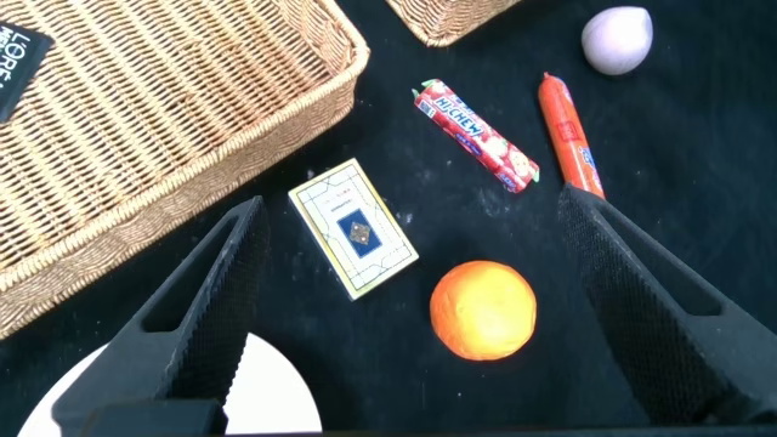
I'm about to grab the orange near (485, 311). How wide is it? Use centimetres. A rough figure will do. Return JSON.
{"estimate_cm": 7}
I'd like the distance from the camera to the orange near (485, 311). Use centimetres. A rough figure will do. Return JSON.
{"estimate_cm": 25}
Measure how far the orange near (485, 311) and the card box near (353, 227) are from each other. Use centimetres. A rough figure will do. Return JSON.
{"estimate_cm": 11}
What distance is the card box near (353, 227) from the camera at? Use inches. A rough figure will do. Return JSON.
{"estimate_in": 12}
